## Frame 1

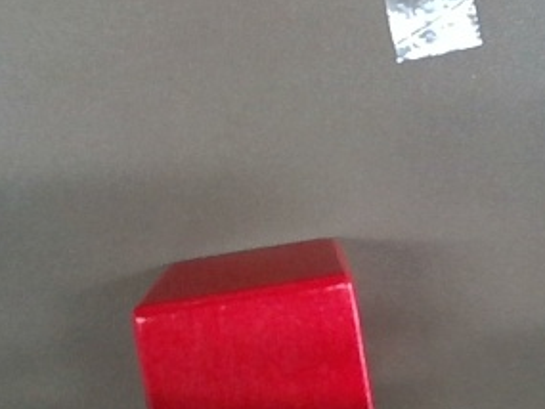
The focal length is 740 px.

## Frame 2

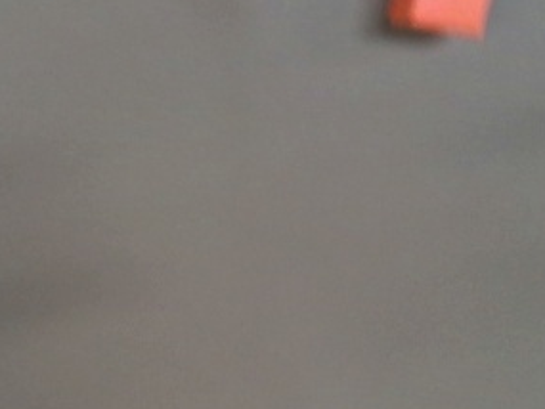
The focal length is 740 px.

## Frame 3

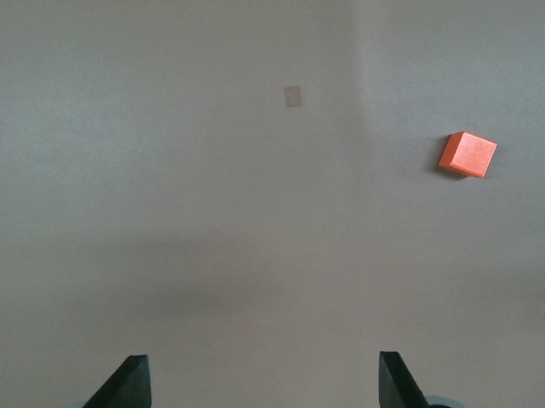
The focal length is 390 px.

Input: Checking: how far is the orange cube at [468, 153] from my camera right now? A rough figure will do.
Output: approximately 50 centimetres
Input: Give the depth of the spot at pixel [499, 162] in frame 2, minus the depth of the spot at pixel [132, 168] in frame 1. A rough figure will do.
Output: 38 centimetres
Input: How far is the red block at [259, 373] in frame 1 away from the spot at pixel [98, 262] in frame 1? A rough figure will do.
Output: approximately 7 centimetres
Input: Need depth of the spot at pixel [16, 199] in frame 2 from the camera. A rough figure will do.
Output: approximately 53 centimetres
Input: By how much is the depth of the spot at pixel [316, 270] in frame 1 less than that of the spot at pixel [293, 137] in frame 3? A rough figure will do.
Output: 40 centimetres
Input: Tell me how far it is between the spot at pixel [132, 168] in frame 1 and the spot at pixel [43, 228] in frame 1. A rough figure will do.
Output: approximately 3 centimetres
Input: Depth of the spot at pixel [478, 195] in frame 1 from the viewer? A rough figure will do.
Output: approximately 21 centimetres
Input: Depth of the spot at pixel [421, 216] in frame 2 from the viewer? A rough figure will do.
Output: approximately 59 centimetres
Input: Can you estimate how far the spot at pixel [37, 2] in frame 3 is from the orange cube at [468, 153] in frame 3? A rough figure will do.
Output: approximately 65 centimetres
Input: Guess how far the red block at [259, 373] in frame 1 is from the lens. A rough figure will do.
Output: approximately 17 centimetres
